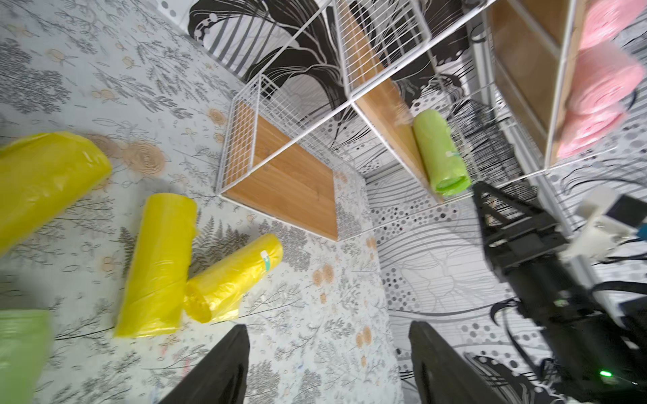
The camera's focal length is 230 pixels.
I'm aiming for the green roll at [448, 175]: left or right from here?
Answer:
right
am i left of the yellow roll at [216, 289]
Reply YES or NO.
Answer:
NO
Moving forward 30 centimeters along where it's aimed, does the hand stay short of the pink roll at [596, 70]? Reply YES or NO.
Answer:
NO
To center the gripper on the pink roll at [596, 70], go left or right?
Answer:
right
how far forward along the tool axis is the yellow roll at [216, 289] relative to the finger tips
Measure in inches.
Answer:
5 inches
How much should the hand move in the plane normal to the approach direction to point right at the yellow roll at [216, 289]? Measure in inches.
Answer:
5 inches left; 4 inches down
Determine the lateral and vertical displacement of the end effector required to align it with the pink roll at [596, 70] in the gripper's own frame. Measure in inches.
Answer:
10 inches right; 4 inches up
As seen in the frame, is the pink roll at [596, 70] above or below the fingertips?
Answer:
above
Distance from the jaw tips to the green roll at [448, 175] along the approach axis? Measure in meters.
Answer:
0.25 meters
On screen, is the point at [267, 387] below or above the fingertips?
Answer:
below
